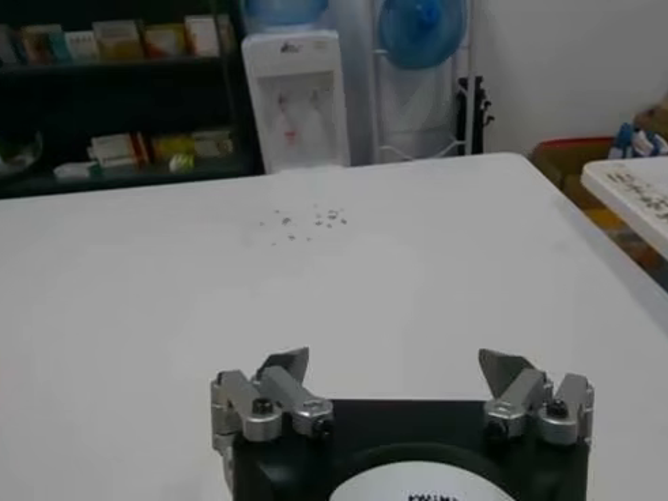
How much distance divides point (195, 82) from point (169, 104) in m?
0.138

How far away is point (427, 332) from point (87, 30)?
1863 mm

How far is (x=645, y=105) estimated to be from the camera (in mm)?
1824

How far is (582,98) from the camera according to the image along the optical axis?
1812 mm

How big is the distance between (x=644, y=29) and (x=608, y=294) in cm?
189.0

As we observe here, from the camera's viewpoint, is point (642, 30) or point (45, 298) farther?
point (642, 30)

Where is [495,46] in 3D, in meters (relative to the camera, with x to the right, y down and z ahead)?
(0.643, -0.803, 1.721)

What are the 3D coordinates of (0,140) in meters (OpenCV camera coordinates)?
(-1.226, -0.403, 1.762)

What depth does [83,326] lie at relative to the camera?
410 millimetres

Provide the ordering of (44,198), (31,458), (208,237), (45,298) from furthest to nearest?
1. (44,198)
2. (208,237)
3. (45,298)
4. (31,458)

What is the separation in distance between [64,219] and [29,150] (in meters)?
1.488

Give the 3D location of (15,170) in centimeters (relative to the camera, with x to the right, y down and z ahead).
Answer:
(-113.2, -28.3, 169.7)

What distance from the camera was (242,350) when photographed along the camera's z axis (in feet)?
1.176

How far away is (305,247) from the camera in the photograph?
483 millimetres

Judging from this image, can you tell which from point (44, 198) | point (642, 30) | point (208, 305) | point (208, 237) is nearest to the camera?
point (208, 305)

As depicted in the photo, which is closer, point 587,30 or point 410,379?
point 410,379

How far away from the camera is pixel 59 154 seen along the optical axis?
188.9cm

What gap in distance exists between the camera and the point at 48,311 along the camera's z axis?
1.432 ft

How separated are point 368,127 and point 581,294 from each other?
1.612 m

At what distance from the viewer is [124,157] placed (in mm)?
1799

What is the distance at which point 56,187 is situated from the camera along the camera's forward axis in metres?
1.688

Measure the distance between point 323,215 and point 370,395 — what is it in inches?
10.88
